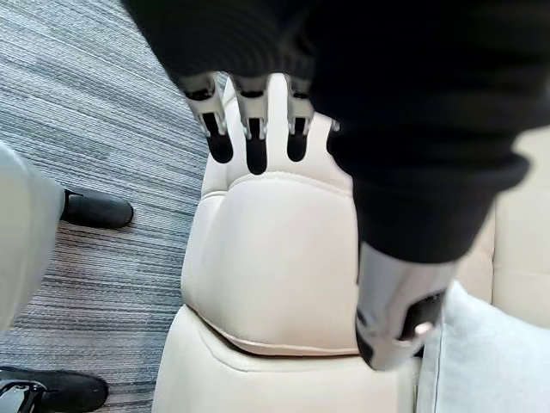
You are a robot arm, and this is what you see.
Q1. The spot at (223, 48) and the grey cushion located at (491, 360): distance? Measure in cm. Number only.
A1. 43.7

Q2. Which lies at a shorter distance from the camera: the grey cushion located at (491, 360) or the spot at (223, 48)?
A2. spot at (223, 48)

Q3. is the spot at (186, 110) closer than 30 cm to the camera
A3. nope

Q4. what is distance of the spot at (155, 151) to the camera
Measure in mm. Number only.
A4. 590

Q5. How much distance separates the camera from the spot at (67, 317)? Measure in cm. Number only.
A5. 49.0

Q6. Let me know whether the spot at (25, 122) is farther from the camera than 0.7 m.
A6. nope

